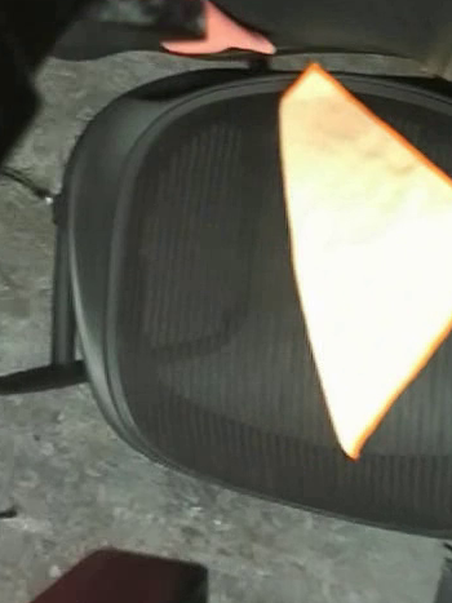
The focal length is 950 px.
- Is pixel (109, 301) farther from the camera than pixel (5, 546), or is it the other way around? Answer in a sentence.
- It's pixel (5, 546).
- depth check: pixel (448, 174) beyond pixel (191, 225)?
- no
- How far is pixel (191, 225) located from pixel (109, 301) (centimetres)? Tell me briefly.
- Estimated: 12.4 centimeters.
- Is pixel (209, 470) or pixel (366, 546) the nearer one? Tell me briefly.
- Pixel (209, 470), I think.
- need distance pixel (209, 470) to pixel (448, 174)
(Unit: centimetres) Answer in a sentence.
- It comes to 41.7 centimeters.
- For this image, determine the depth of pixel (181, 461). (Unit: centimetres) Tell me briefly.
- 108.5 centimeters or so.
